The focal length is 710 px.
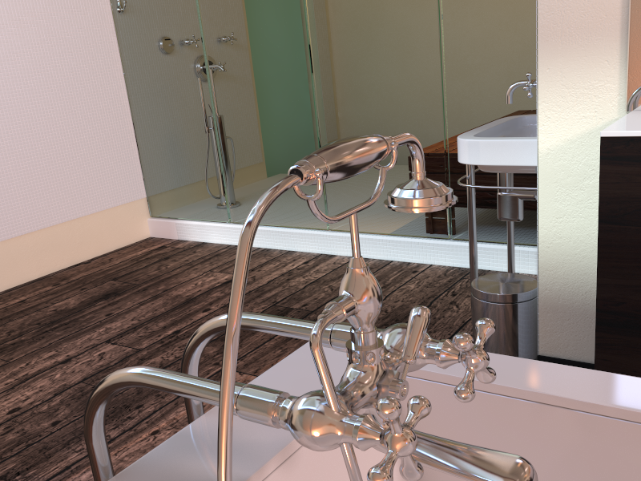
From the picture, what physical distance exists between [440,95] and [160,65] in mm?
1730

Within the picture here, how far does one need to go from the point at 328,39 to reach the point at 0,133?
175 cm

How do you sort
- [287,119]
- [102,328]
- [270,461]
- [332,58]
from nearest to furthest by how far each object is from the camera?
[270,461], [102,328], [332,58], [287,119]

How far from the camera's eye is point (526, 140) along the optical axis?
7.28ft

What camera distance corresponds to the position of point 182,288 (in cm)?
349

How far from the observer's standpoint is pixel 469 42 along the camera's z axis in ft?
10.2

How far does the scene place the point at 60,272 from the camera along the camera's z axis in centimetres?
393

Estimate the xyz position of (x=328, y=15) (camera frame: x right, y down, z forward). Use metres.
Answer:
(0.04, -1.08, 3.44)

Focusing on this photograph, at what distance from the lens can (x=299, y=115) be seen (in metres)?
3.69

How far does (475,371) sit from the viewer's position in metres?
0.66

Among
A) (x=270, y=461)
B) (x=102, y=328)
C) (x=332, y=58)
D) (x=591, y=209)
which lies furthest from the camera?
(x=332, y=58)

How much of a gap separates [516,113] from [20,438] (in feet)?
7.62

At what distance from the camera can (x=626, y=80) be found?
1.88 m

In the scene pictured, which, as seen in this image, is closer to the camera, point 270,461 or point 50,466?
point 270,461

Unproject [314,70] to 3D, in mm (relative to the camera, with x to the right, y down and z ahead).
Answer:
(-31, -848, 3566)

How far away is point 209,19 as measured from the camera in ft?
12.5

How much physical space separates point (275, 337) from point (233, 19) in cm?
183

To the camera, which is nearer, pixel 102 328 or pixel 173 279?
pixel 102 328

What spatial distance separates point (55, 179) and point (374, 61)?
188cm

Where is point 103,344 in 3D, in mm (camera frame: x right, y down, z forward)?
(-889, 426, 2873)

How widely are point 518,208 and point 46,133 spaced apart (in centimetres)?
257

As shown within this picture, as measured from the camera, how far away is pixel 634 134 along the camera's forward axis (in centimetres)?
155
